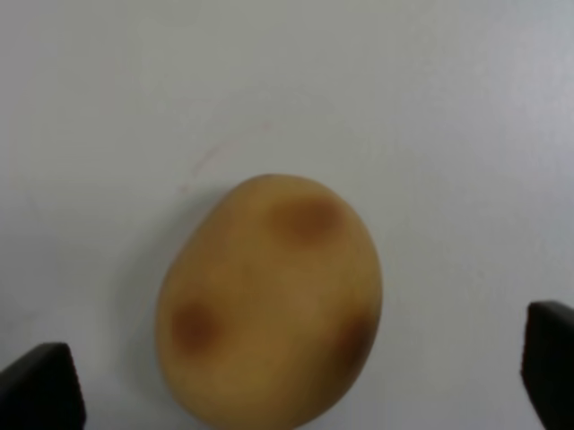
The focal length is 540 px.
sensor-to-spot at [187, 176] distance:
18.5 centimeters.
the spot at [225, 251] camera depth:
13.1 centimeters.
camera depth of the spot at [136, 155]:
18.4 centimeters.
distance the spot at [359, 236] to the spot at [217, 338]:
4.7 centimeters.
